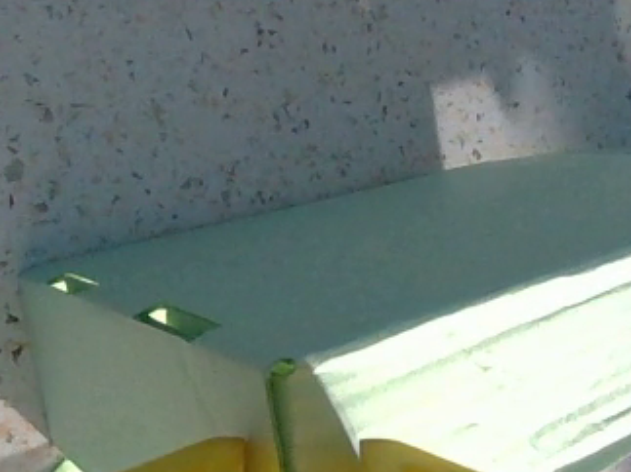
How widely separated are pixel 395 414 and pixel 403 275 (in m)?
0.029

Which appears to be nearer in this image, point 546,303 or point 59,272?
point 546,303

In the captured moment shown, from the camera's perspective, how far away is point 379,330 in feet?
0.321

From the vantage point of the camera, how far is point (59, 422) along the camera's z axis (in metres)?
0.161

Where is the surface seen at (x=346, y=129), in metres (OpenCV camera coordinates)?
(0.009, -0.031, 0.222)

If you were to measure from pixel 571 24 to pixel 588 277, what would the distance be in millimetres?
198

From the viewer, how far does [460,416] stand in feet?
0.353

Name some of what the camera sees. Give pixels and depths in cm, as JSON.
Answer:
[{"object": "paper box", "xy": [485, 303], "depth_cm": 10.8}]

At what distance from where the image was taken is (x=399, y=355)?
9.8cm

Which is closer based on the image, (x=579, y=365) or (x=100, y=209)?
(x=579, y=365)

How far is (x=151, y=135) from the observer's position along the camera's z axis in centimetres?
18.2

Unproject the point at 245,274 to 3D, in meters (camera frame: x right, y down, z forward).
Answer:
(-0.013, 0.007, 0.135)

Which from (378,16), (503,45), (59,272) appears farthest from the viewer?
(503,45)

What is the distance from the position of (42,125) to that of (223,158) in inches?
1.89

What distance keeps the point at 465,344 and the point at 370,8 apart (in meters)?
0.145

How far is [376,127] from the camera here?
229 mm

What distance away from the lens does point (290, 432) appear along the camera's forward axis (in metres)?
0.089

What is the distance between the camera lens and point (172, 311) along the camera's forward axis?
4.67 inches
